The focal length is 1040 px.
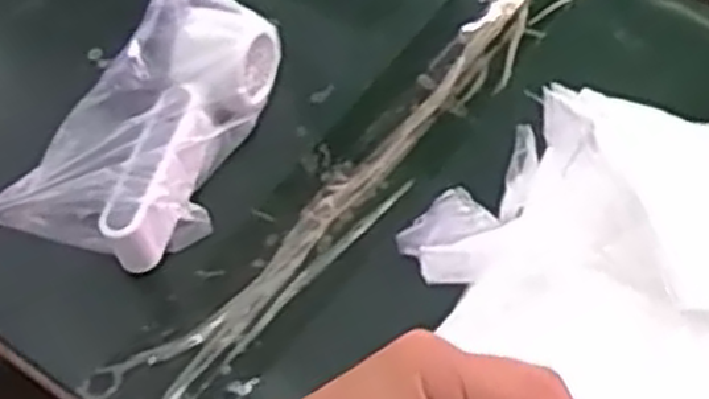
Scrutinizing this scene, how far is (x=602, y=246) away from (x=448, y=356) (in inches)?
5.95

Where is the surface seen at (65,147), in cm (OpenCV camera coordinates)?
(-15.4, -2.8, 57.0)

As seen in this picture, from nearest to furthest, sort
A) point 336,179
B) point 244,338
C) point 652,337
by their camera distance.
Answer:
point 652,337, point 244,338, point 336,179

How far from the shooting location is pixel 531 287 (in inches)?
18.05

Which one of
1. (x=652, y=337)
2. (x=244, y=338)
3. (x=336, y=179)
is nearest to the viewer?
(x=652, y=337)

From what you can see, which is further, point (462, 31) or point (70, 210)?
point (462, 31)

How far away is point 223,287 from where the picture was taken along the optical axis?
0.56 meters

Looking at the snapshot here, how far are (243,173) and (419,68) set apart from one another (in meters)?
0.13

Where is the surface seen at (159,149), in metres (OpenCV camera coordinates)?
(-0.105, -0.027, 0.568)

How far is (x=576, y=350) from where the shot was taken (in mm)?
449

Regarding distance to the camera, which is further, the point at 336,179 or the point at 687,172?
the point at 336,179

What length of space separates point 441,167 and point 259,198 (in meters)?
0.11

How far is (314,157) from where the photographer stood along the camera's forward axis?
613 mm

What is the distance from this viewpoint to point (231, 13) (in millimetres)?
625

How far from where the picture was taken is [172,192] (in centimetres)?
57.2

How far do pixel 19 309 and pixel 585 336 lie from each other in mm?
309

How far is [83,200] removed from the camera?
554 mm

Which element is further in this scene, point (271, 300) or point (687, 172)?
point (271, 300)

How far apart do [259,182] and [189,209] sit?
0.05m

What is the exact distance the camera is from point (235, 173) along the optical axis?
0.61 meters

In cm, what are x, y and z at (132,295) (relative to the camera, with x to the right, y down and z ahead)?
(-11.9, 5.1, 57.3)

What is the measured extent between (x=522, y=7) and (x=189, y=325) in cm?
28.1

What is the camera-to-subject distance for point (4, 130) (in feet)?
2.25
